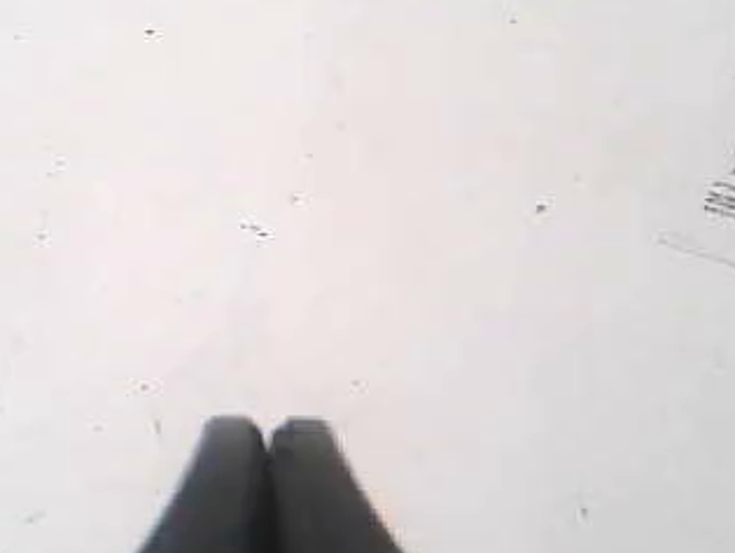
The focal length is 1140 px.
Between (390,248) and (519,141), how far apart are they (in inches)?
2.04

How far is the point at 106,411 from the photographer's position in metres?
0.258

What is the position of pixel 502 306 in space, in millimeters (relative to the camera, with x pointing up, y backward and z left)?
(-7, -271, -31)

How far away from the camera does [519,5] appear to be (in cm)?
35.5

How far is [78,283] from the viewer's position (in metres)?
0.285

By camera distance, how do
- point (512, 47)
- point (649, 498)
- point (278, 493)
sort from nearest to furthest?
point (278, 493), point (649, 498), point (512, 47)

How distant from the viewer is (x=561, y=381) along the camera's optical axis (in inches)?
10.09

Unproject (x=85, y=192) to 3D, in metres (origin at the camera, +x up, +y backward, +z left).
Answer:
(0.023, -0.308, 0.077)

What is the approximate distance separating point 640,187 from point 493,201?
0.119ft

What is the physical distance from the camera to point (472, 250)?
0.932 feet

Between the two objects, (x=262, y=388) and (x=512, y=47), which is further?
(x=512, y=47)

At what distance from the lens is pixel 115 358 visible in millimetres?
268

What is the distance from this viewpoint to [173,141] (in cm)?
32.1

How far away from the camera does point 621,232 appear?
0.286 m

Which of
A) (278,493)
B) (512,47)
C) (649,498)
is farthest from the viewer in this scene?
(512,47)

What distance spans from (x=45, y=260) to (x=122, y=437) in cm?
6.3

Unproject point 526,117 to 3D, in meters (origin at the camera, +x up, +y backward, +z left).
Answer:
(0.044, -0.317, -0.043)

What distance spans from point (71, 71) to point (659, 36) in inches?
6.94

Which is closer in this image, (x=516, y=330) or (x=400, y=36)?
(x=516, y=330)

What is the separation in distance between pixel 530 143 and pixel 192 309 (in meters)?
0.102

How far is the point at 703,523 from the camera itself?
0.763 feet

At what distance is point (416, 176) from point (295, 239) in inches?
1.50

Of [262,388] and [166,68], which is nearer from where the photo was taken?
[262,388]
